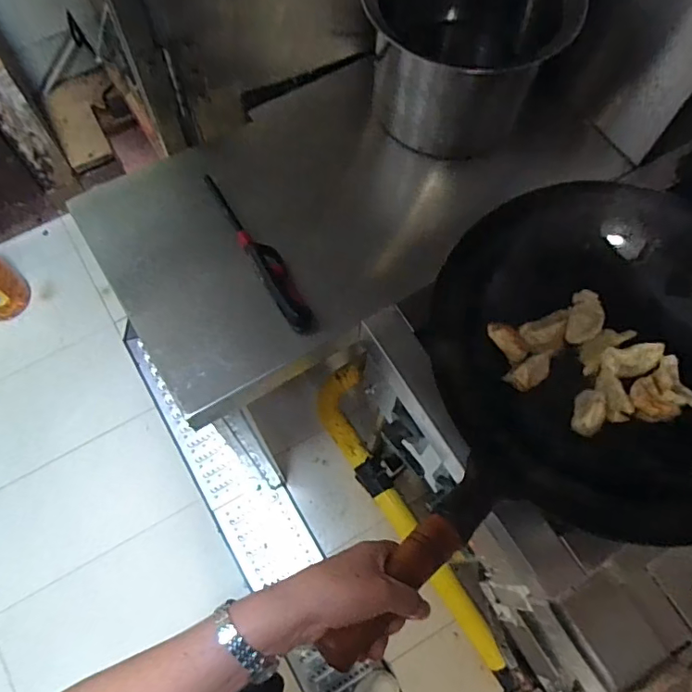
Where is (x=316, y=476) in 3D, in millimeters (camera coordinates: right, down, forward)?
(-79, 351, 1352)

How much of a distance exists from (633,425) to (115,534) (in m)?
1.208

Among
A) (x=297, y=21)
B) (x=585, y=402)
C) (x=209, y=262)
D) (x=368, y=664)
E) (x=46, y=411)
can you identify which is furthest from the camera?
(x=46, y=411)

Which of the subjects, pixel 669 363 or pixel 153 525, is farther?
pixel 153 525

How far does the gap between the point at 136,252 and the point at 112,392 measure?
84.4cm

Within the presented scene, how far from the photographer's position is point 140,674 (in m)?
0.308

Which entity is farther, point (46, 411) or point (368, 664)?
point (46, 411)

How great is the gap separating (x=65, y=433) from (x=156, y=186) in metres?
0.899

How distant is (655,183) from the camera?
0.801 metres

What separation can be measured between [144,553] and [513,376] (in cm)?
107.4

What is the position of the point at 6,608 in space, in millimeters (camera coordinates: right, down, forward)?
(-827, 640, 1193)

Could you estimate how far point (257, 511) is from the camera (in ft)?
4.330

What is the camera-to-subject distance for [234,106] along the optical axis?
84.9 cm

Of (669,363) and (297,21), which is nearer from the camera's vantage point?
(669,363)

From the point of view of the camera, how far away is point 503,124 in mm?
821

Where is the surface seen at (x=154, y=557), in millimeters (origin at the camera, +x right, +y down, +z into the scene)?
(-483, 535, 1257)

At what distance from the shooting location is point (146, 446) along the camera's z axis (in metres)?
1.378

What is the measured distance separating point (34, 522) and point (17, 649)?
29.6 centimetres

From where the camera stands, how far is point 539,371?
2.035 feet

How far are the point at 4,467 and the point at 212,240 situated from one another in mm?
1070

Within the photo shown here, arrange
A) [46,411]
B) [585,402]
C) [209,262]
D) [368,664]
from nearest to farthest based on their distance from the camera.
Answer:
[585,402] < [209,262] < [368,664] < [46,411]

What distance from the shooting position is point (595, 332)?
2.148 ft

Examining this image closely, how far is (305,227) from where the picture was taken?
0.805 meters
